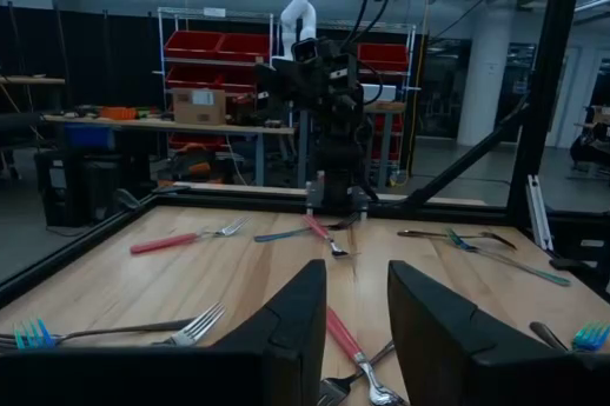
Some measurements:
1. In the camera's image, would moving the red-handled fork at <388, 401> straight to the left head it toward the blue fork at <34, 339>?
yes
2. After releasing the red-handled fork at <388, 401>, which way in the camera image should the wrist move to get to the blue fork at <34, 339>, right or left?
left
